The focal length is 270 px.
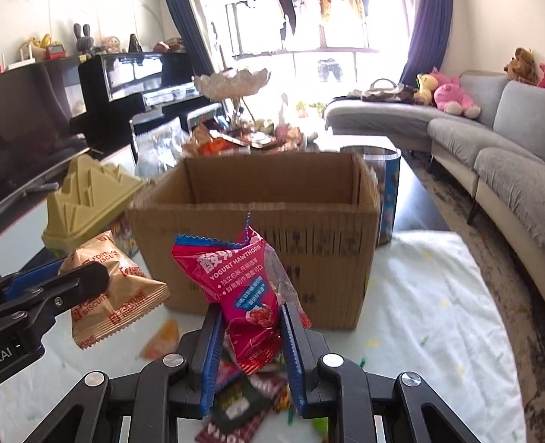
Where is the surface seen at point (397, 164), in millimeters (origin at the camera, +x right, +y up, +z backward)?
(169, 78, -327)

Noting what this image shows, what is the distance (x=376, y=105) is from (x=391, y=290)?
5.590ft

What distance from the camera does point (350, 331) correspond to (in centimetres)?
25.9

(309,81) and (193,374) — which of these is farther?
(309,81)

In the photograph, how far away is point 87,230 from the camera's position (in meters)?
0.31

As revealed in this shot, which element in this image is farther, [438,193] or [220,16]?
[220,16]

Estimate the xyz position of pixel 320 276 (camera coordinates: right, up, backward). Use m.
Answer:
(0.041, -0.047, -0.221)

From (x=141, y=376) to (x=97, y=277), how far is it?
0.09m

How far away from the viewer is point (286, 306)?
110 mm

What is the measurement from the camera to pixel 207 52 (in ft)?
7.23

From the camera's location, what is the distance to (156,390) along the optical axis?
2.25 inches

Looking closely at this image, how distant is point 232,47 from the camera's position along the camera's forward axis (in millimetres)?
3536

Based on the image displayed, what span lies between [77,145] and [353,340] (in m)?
1.96

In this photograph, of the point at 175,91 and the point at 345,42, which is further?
the point at 345,42

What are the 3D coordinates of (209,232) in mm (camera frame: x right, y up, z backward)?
(-53, -9, -218)

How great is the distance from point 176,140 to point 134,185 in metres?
0.26

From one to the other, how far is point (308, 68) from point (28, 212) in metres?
3.98

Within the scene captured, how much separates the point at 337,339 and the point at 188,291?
0.17 metres

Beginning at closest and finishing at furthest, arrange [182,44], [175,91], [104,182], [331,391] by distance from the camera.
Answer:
1. [331,391]
2. [104,182]
3. [175,91]
4. [182,44]

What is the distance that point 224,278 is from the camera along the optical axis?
0.358 ft

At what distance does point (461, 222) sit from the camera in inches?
43.41

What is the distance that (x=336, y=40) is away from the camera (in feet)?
10.51

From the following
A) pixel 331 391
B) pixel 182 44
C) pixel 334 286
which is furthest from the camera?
pixel 182 44
